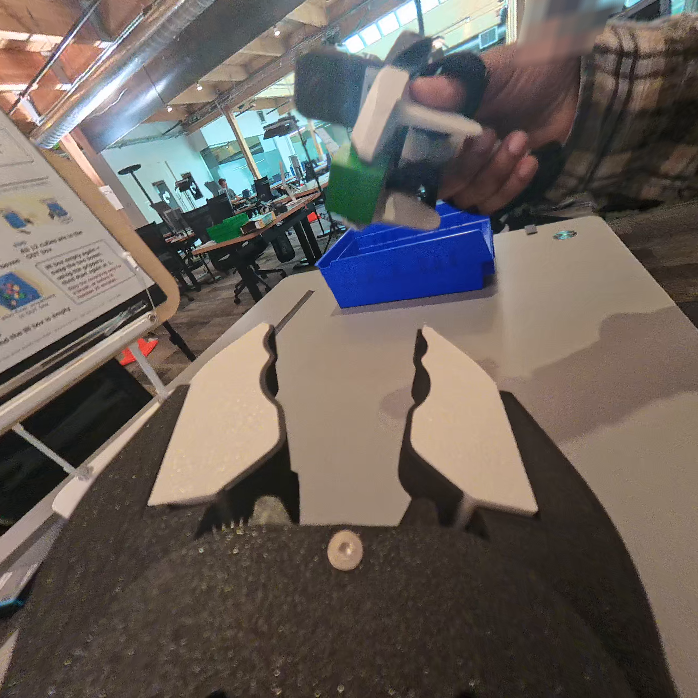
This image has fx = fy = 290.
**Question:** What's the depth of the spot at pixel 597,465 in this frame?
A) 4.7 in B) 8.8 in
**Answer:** B

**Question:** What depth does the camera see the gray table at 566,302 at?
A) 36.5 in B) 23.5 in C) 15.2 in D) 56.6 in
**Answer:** C

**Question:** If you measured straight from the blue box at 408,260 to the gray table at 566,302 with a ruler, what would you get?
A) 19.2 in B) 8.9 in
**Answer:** B

